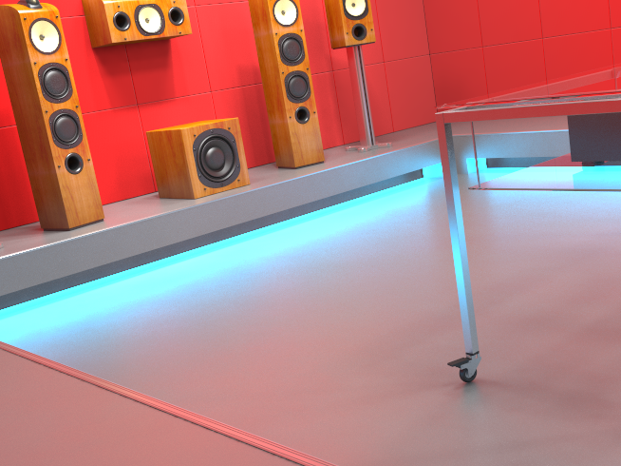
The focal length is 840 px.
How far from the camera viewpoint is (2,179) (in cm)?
431

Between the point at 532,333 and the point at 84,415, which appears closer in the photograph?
the point at 84,415

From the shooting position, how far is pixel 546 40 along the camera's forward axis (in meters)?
5.54

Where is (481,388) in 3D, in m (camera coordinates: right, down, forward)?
(0.42, 0.38, 2.04)

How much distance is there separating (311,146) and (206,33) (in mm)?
928

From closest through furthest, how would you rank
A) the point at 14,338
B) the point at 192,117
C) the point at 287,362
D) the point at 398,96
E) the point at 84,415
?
1. the point at 84,415
2. the point at 287,362
3. the point at 14,338
4. the point at 192,117
5. the point at 398,96

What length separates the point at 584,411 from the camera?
6.00 feet

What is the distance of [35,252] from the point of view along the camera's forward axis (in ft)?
11.9

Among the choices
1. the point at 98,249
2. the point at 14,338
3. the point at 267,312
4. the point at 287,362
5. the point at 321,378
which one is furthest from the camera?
the point at 98,249

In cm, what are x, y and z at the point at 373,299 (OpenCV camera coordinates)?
(22, 23, 295)

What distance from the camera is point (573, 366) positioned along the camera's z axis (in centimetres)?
208

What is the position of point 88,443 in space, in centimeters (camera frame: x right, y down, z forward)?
(-39, 37, 149)

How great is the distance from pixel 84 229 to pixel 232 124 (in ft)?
3.25

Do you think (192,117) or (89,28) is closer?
(89,28)

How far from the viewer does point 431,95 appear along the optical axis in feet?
20.9

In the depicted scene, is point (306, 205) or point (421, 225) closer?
point (421, 225)

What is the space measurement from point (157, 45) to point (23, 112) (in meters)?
1.13

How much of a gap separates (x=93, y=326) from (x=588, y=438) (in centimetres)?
205

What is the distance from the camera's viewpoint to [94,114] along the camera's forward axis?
15.1 feet

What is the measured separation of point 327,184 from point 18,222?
162 cm

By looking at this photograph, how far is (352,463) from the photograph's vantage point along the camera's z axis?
5.84 feet

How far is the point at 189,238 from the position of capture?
13.5ft

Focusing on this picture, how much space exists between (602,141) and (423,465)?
89 cm
